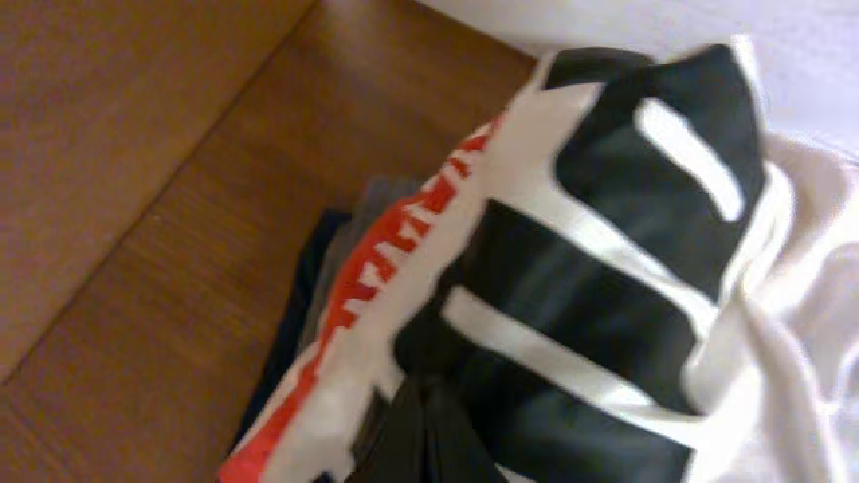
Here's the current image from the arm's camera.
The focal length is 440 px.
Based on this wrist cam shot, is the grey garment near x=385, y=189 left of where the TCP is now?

yes

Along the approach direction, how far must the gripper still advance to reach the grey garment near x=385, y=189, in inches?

roughly 7 inches

